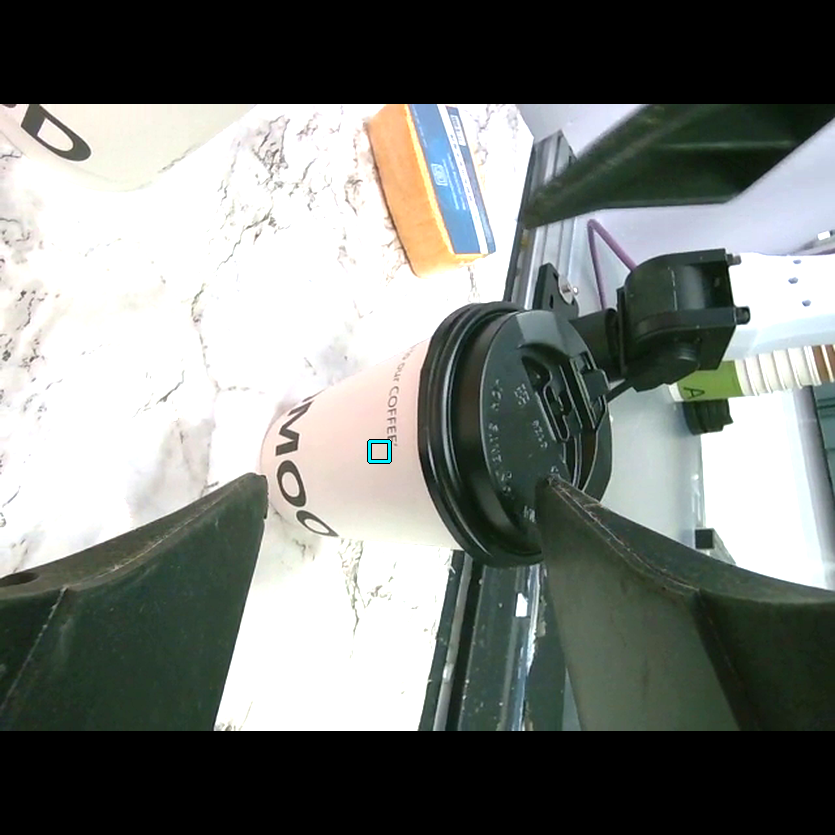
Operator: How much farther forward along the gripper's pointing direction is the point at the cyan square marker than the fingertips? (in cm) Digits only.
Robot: 1.7
